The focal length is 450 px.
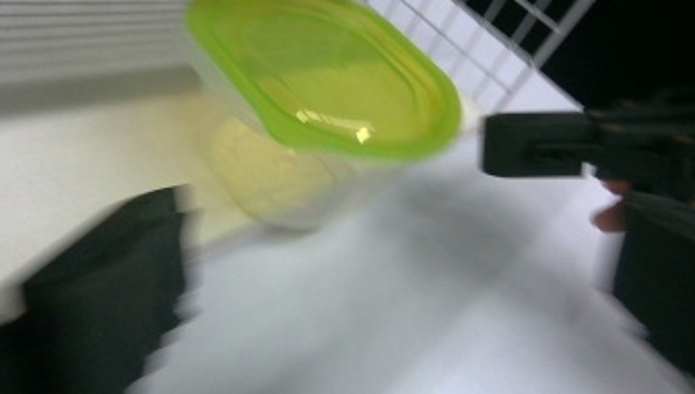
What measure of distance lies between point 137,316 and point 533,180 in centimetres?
31.2

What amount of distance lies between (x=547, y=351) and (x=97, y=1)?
288mm

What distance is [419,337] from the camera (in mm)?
196

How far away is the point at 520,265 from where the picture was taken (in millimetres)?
258

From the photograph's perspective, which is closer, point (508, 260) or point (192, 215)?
point (192, 215)

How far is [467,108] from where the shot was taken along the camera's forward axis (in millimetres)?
326

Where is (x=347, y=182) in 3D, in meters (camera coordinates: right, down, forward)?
(0.000, -0.008, 0.234)

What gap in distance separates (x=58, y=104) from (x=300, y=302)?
124 millimetres

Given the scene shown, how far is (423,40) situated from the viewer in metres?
0.404

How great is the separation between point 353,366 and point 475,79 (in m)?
0.302

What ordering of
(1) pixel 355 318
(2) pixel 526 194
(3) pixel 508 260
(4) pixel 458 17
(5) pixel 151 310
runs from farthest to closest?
(4) pixel 458 17 > (2) pixel 526 194 > (3) pixel 508 260 > (1) pixel 355 318 > (5) pixel 151 310

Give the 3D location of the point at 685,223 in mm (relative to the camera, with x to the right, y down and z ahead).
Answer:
(55, 4, 71)

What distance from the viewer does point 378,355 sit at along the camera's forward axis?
0.182 m

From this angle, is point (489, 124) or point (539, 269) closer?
point (489, 124)

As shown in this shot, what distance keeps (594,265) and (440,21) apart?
29.1 centimetres

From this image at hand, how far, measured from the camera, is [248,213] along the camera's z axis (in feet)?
0.602

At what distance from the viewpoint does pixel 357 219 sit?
22.7 cm

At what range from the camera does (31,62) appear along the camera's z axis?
185mm

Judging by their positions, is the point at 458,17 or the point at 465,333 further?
the point at 458,17

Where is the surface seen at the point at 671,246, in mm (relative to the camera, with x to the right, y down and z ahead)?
(52, 8, 70)

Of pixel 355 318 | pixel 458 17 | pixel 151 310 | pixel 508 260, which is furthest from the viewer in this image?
pixel 458 17

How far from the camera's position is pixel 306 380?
163 mm

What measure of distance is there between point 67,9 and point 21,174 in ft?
0.344
